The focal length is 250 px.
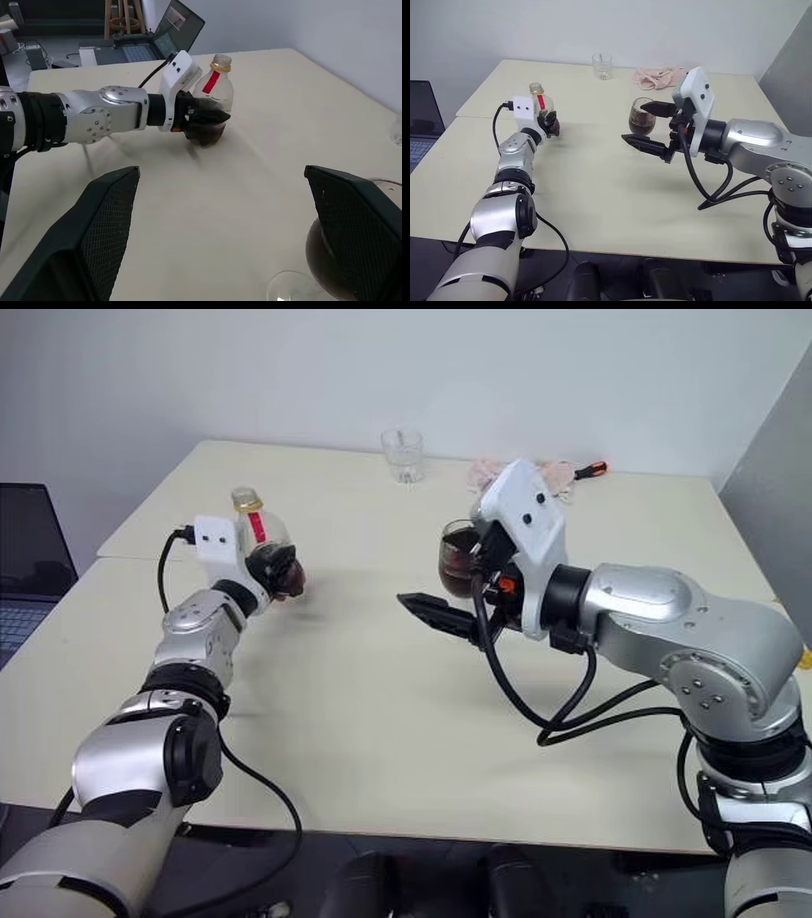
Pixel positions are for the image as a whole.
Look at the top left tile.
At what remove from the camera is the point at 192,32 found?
2.912ft

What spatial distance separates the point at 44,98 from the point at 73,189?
0.432ft

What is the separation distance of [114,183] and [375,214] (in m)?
0.07

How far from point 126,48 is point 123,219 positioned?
3.811ft

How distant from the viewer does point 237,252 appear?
29.7cm

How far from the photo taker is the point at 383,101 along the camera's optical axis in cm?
61.0

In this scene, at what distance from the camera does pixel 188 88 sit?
34.1 cm

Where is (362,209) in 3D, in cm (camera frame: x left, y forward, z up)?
(-4.7, 6.9, -1.7)

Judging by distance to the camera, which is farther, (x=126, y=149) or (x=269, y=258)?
(x=126, y=149)

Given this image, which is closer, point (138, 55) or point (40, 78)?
point (40, 78)

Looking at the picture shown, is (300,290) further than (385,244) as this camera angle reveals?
Yes

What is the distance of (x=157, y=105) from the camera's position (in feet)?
1.13

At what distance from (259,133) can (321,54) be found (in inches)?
18.19

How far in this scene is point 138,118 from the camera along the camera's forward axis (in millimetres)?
342

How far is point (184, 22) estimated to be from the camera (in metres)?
0.94

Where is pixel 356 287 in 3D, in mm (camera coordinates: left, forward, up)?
(-46, 71, -40)

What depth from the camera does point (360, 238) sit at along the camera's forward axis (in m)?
0.07
